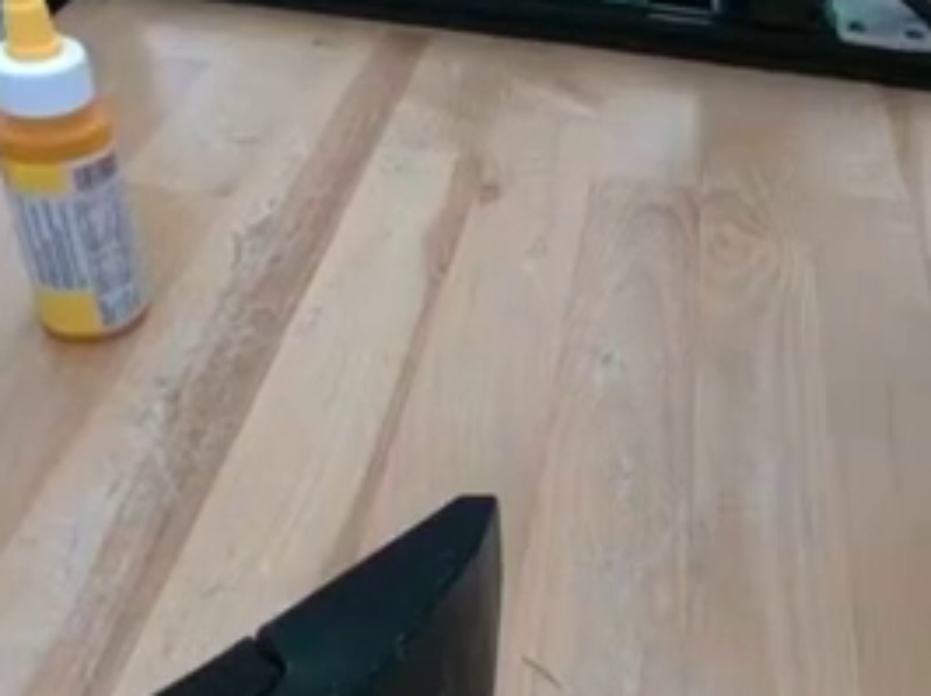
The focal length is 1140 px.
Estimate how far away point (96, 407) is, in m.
0.351
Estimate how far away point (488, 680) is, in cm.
9.9
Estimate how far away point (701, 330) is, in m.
0.413
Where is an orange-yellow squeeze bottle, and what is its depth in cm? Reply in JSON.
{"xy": [50, 117], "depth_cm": 32.7}
